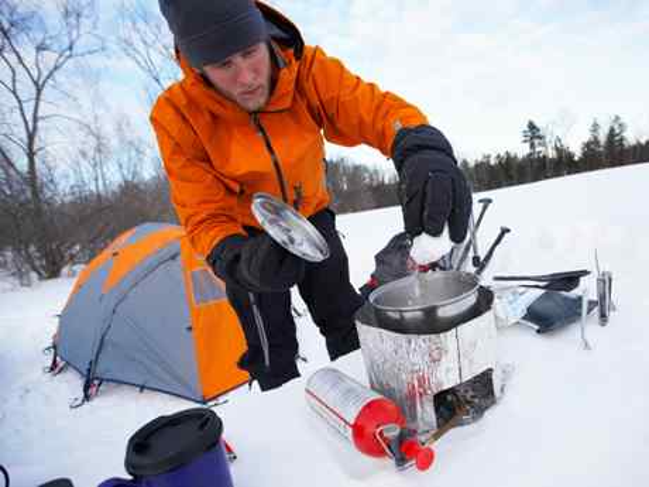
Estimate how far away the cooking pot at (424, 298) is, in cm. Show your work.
Edge pixels: (368, 304), (478, 295)
Real size: about 24.0 cm
Size in the image = sqrt((478 - 368)^2 + (304 - 295)^2) = 110 px
Focal length: about 400 px
Depth = focal length * real size / size in the image = 400 * 24.0 / 110 = 87.3 cm
